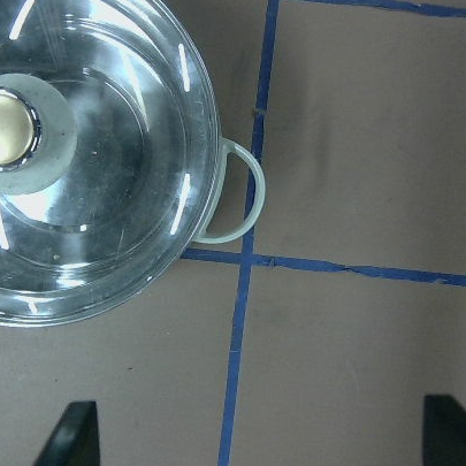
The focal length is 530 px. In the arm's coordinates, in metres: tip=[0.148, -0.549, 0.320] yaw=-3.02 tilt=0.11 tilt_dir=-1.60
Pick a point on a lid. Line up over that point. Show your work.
Lid: at (35, 130)
Spot straight below the gripper: (227, 286)
Gap right in the image ≈ -0.107 m
Gap up in the image ≈ 0.107 m
Image right, in the arm's axes = (cos(yaw), sin(yaw)) = (cos(-3.02), sin(-3.02)) = (-0.993, -0.121)
Image up, in the arm's axes = (-sin(yaw), cos(yaw)) = (0.121, -0.993)
Move = gap right × image right + gap up × image up = -0.107 × (-0.993, -0.121) + 0.107 × (0.121, -0.993) = (0.119, -0.093) m
New position = tip + move = (0.148, -0.549) + (0.119, -0.093) = (0.267, -0.642) m
Distance to move = √(0.119² + (-0.093)²) = 0.151 m
Lined up before moving (within 0.02 m)? 0.151 ≥ 0.02, so no
